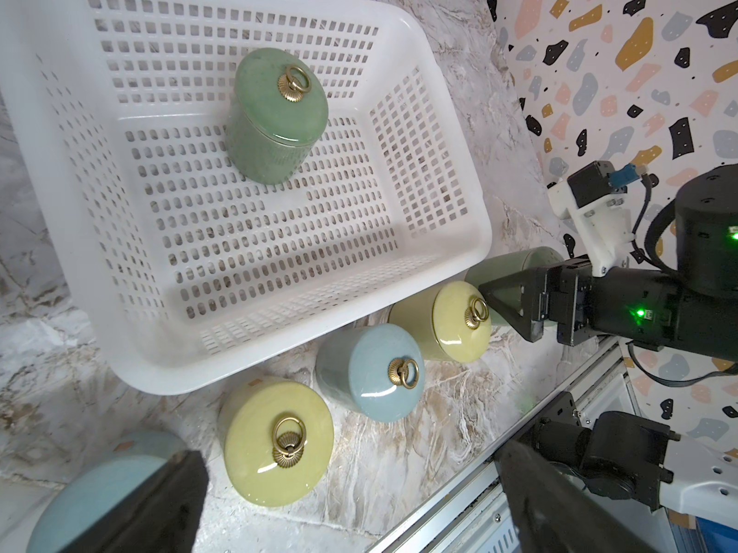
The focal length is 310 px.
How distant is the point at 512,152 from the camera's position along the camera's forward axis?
57.9cm

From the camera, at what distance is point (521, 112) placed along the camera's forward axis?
619 mm

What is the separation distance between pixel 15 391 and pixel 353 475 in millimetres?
290

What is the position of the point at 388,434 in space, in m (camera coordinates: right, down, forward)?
(0.022, 0.170, 0.352)

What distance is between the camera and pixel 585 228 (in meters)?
0.29

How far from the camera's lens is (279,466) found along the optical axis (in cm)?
20.1

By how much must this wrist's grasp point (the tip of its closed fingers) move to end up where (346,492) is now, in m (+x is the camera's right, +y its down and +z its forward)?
(-0.020, 0.157, 0.222)

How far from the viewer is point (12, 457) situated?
20.2cm

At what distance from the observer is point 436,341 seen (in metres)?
0.31

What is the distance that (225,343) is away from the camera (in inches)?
8.40

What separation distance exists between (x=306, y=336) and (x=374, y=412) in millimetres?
89

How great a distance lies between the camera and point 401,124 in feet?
1.21

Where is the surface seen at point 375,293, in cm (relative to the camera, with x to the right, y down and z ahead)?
(0.4, 1.4, 25.7)

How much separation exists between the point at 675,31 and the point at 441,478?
0.69 m

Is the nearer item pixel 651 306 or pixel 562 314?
pixel 651 306

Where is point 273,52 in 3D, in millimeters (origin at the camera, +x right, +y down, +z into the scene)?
(-79, -173, 258)

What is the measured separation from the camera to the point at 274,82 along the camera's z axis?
0.25m

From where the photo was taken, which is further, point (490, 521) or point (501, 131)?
point (501, 131)

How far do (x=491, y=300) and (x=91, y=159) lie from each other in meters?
0.36

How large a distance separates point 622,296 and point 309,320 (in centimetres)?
25.4

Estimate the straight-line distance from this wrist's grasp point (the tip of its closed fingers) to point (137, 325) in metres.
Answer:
0.18

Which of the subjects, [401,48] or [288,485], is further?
[401,48]

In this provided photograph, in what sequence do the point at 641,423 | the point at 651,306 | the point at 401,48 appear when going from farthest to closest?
the point at 641,423
the point at 401,48
the point at 651,306

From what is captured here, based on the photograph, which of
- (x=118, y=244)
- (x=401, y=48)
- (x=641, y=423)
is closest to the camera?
(x=118, y=244)

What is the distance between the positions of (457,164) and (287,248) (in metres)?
0.20

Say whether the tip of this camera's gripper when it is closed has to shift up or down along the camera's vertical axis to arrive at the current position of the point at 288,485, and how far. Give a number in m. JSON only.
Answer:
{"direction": "down", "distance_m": 0.081}

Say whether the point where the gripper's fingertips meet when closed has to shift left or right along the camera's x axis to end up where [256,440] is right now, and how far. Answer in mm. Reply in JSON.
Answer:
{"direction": "left", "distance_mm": 71}
